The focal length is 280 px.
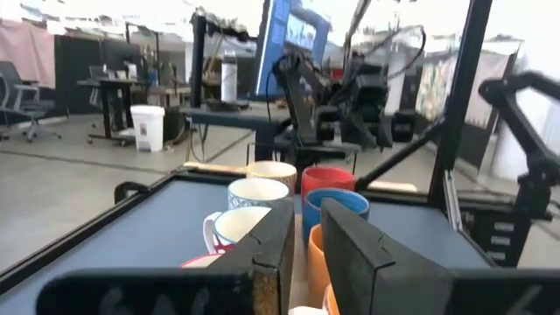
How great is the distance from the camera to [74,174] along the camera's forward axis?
263.8cm

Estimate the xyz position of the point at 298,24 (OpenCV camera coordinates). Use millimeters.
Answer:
(65, -537, 1111)

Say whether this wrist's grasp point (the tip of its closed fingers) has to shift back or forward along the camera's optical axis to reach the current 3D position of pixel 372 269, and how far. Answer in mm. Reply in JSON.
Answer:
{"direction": "back", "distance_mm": 49}

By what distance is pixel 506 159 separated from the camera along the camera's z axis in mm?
3296

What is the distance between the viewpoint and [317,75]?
0.657 m

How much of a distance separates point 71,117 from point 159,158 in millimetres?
1967

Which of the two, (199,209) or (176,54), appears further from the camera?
(176,54)

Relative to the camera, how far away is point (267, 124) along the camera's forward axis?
3.703 ft

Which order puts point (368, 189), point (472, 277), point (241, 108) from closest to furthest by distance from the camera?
point (472, 277) < point (368, 189) < point (241, 108)

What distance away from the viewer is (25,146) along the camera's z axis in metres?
3.321

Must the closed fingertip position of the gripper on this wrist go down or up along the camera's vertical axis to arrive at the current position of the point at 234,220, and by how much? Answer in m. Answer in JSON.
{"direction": "down", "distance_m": 0.047}

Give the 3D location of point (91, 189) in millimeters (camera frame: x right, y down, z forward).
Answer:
(-1617, 246, 2379)

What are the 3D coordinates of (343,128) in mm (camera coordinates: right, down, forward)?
(108, -57, 502)

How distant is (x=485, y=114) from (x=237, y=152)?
2.954 metres

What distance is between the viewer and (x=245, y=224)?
316 millimetres

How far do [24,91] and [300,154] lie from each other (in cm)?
408.1

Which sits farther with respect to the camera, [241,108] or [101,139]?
[101,139]

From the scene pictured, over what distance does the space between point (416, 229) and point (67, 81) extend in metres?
4.868

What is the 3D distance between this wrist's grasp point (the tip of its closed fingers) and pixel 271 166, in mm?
417

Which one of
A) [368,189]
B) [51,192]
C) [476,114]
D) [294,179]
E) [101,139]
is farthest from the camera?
[101,139]

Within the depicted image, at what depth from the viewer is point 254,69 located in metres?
0.982

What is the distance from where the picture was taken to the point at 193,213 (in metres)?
0.612

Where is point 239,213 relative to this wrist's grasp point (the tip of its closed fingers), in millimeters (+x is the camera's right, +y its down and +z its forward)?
(-60, 42, 219)

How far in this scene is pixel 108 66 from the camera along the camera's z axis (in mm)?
3613

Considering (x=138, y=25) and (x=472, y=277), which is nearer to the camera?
(x=472, y=277)

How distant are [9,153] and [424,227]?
13.467 feet

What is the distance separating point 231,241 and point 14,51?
187.62 inches
